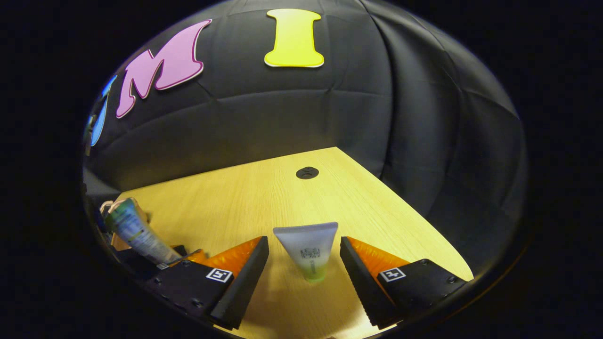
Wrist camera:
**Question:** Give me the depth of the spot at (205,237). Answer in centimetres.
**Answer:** 20.0 cm.

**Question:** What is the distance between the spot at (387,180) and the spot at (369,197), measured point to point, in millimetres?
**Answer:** 389 mm.

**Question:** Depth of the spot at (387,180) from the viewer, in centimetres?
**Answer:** 57.1 cm.

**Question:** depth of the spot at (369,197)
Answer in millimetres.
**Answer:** 261 mm.

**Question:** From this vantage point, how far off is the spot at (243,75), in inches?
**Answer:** 10.7 in.

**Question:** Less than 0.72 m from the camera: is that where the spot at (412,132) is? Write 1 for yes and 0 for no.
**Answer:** 1

